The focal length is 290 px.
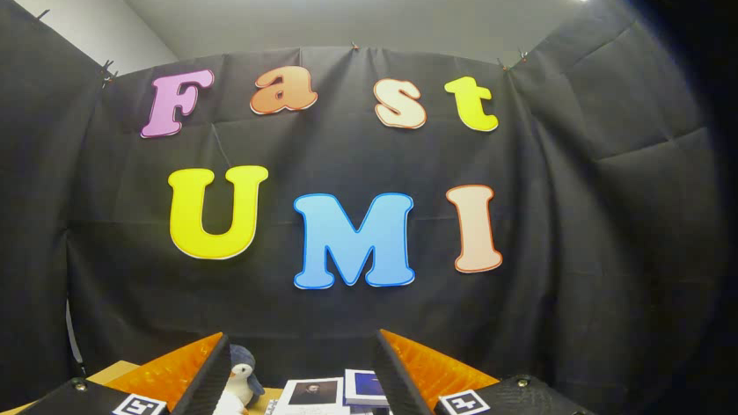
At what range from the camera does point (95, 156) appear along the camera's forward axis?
0.760 m

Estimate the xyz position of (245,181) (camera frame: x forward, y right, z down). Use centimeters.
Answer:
(84.8, -38.3, -9.9)

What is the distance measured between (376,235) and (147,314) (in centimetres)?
81.8

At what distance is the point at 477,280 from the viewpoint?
0.870m

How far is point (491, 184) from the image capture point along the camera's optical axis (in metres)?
0.943

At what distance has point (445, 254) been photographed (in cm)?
88.0

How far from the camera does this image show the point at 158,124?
863 mm

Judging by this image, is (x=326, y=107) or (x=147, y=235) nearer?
(x=147, y=235)

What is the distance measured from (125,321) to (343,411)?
32.00 inches

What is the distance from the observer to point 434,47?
1.883m

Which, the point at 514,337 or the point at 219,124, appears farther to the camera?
the point at 219,124

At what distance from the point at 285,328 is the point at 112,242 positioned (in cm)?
71.2

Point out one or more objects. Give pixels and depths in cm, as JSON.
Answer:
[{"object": "small penguin plush toy", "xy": [234, 397], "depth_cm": 46.1}]

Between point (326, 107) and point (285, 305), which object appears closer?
point (285, 305)

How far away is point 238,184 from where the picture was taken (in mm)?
842

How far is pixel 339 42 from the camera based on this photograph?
191.7cm

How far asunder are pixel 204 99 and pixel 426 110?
84.3cm

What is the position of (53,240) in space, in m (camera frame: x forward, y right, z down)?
(0.562, -1.127, 0.119)
